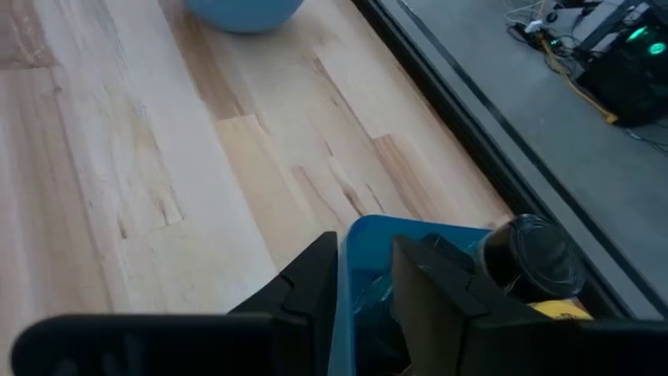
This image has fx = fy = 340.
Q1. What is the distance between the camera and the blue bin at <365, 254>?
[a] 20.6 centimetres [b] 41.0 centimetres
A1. a

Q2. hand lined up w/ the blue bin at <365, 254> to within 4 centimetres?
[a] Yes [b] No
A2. b

